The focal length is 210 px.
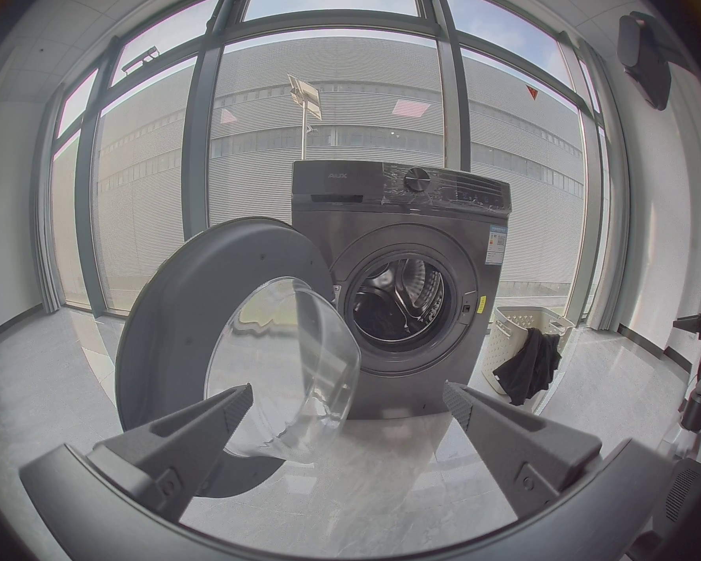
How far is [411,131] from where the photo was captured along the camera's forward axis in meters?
0.986

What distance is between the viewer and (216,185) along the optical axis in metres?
1.036

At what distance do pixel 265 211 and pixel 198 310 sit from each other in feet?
3.552

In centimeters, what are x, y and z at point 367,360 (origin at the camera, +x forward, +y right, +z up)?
(59.5, 5.3, -24.1)

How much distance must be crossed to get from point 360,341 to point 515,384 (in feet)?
2.237

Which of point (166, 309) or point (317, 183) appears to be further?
point (317, 183)

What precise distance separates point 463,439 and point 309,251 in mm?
821

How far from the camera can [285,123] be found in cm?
96.0

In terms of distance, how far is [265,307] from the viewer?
259mm

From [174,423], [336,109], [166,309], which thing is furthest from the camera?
[336,109]

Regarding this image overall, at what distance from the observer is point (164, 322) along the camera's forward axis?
13.6 centimetres

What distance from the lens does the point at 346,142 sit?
3.274ft

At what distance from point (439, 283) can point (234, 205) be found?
1171mm

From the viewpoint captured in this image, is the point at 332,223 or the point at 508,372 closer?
the point at 332,223

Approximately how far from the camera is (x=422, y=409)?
2.183 feet

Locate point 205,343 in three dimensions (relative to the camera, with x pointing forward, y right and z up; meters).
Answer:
(0.171, -0.144, -0.062)

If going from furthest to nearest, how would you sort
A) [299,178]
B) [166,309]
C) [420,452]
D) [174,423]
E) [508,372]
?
1. [508,372]
2. [420,452]
3. [299,178]
4. [166,309]
5. [174,423]

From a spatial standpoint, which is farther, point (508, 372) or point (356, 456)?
point (508, 372)

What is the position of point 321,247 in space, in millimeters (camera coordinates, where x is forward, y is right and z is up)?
(494, -70, 80)

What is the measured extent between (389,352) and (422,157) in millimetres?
1056

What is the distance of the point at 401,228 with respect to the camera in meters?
0.490

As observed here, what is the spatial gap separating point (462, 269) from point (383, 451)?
2.071ft

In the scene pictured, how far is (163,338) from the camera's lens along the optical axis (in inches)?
5.30
